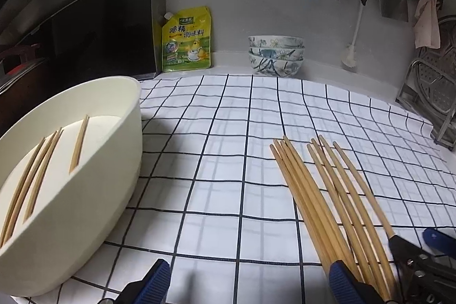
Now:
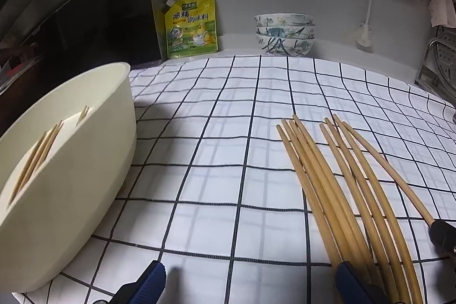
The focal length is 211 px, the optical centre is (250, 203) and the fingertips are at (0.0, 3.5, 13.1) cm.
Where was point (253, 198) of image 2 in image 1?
[252, 210]
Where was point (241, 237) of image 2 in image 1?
[244, 243]
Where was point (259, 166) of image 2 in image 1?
[256, 182]
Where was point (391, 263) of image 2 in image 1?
[370, 264]
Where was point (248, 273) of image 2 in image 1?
[251, 272]
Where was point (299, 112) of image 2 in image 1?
[288, 133]
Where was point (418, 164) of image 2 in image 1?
[395, 179]
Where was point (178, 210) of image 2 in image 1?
[186, 219]
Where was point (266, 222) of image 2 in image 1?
[264, 229]
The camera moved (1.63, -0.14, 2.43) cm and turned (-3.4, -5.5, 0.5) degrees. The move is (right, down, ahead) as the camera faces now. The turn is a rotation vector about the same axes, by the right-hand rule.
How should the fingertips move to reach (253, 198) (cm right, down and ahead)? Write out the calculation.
Match in image 1: (252, 210)
Lens distortion: small
Without the rotation = (252, 210) rotated by (3.4, 5.5, -0.5) degrees = (272, 197)
Parallax in x = 272 − 253 = 19 px
Pixels from centre = 272 − 250 = 22 px
Depth = (focal length × move right − pixels from centre × move ahead) / parallax = (211 × 1.63 − 22 × 2.43) / 19 = (343.93 − 53.46) / 19 = 290.47 / 19 = 15.3 cm
Right of the camera = (x − centre x) × depth / focal length = (253 − 250) × 15.3 / 211 = 0.2 cm
Down from the camera = (y − centre y) × depth / focal length = (198 − 203) × 15.3 / 211 = -0.4 cm
From the fingertips = (right, down, depth) − fingertips = (0.2, -0.4, 15.3) − (0.0, 3.5, 13.1) = (0.2, -3.9, 2.2) cm
Is that point where the fingertips would close? no
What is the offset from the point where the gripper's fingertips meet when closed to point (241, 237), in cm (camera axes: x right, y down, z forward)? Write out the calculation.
Match in image 1: (244, 243)
Lens distortion: small
Without the rotation = (244, 243) rotated by (3.4, 5.5, -0.5) degrees = (265, 230)
Parallax in x = 265 − 241 = 24 px
Pixels from centre = 265 − 250 = 15 px
Depth = (focal length × move right − pixels from centre × move ahead) / parallax = (211 × 1.63 − 15 × 2.43) / 24 = (343.93 − 36.45) / 24 = 307.48 / 24 = 12.8 cm
Right of the camera = (x − centre x) × depth / focal length = (241 − 250) × 12.8 / 211 = -0.5 cm
Down from the camera = (y − centre y) × depth / focal length = (237 − 203) × 12.8 / 211 = 2.1 cm
From the fingertips = (right, down, depth) − fingertips = (-0.5, 2.1, 12.8) − (0.0, 3.5, 13.1) = (-0.5, -1.4, -0.3) cm
Is that point where the fingertips would close? maybe
